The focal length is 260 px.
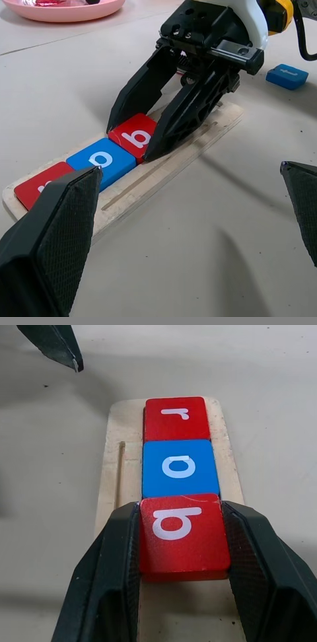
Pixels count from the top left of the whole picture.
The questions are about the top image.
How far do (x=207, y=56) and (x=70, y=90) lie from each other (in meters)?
0.14

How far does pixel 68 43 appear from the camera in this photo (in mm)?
325

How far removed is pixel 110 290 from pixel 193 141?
0.11m

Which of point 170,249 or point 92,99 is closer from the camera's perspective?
point 170,249

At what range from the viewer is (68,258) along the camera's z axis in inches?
2.85

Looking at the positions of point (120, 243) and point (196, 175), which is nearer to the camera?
point (120, 243)

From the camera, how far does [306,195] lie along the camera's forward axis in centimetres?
8.5

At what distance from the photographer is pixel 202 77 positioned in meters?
0.16

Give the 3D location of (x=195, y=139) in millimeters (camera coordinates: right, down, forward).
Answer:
(26, -14, 187)

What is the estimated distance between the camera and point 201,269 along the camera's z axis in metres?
0.12

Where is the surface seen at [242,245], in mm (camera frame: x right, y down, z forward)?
(43, 44, 131)

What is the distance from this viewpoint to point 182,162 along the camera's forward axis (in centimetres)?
17.1

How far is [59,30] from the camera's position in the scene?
0.36m

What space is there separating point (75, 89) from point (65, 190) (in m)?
0.19

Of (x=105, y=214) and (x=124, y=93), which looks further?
(x=124, y=93)

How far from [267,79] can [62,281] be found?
0.26 meters

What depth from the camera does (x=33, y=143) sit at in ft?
0.63
